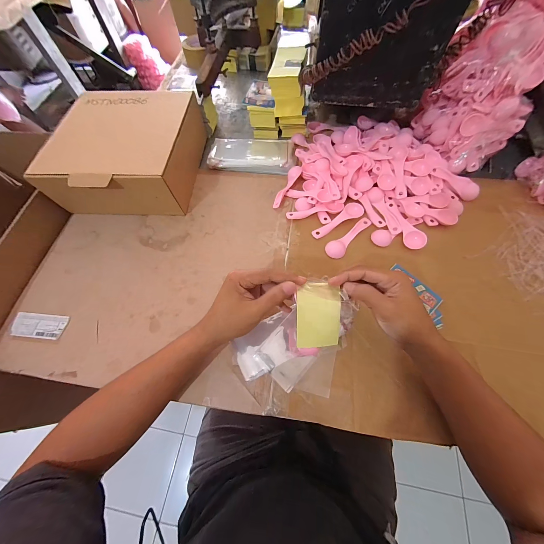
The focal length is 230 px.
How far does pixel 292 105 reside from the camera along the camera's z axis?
0.48 meters

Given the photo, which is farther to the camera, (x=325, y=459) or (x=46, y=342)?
(x=325, y=459)

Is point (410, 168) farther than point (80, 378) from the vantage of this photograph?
Yes

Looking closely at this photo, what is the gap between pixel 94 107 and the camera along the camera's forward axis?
46.8cm

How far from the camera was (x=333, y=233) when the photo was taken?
1.430ft

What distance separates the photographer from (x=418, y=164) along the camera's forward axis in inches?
17.80

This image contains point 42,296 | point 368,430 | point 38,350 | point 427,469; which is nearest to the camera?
point 368,430

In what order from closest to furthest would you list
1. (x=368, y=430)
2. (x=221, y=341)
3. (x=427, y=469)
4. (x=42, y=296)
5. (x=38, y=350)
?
(x=221, y=341) → (x=368, y=430) → (x=38, y=350) → (x=42, y=296) → (x=427, y=469)

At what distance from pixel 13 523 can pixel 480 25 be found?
89.7 cm

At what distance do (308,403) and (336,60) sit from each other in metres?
0.55

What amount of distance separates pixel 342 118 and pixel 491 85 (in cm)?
28.9

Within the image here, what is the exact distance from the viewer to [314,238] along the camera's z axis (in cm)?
43.5

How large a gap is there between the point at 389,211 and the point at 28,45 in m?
2.48

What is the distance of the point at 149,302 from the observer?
39.8cm

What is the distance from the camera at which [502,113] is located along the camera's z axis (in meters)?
0.41

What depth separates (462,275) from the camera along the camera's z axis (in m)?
0.39

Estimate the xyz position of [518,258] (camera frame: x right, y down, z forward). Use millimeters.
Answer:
(432, -24, 402)

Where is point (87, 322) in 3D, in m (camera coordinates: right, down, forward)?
(-0.313, 0.085, 0.389)

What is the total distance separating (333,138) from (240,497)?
70.7 centimetres

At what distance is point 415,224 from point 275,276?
32.5 centimetres

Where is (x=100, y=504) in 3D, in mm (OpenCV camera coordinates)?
(-206, 278, 275)

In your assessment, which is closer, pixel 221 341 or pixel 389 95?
pixel 221 341

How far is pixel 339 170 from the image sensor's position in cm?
46.1
